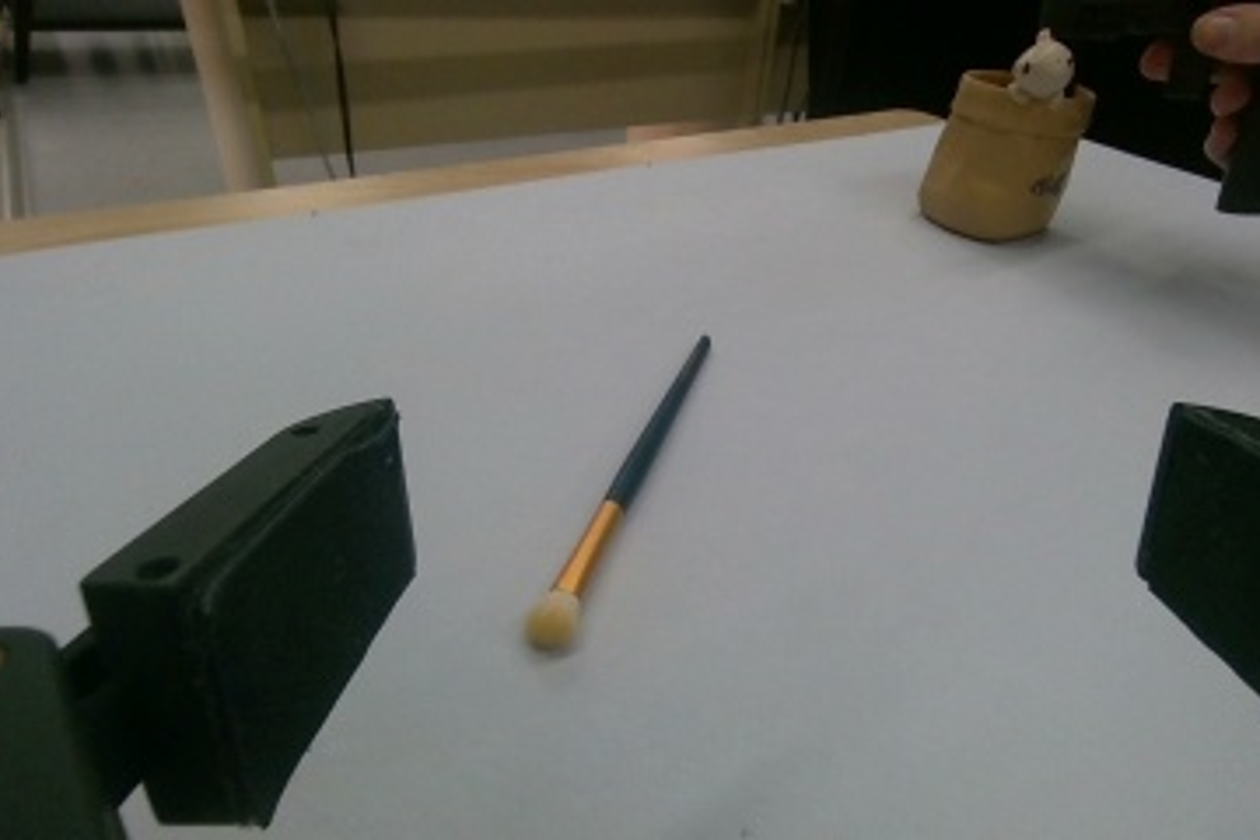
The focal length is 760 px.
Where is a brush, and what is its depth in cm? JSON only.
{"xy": [554, 617], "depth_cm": 17.9}
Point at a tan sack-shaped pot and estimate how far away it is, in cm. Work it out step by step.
Pixel: (992, 187)
Edges: (941, 130), (1066, 176)
Size in the image = √((1066 - 941)² + (176 - 130)²) = 133 px
True size ≈ 7.2 cm
Depth = focal length × true size / size in the image = 760 × 7.2 / 133 = 41.1 cm
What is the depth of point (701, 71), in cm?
186.3
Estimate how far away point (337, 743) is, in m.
0.157
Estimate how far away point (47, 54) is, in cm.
303.2
